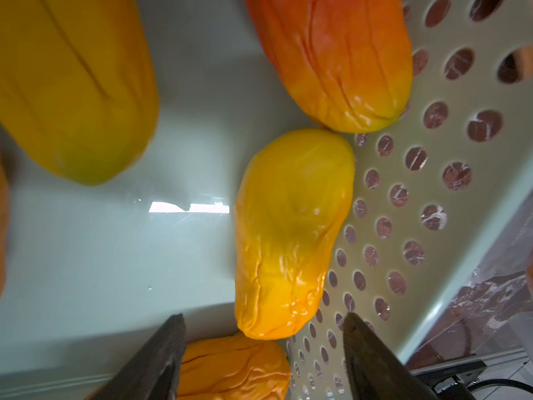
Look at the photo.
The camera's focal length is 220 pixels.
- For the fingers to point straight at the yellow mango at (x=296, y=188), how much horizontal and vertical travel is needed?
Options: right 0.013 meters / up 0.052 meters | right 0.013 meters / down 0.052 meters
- right 0.013 meters / up 0.052 meters
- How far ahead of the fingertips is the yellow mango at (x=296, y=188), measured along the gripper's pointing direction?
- 0.019 meters
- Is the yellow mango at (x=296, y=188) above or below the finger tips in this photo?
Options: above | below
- above
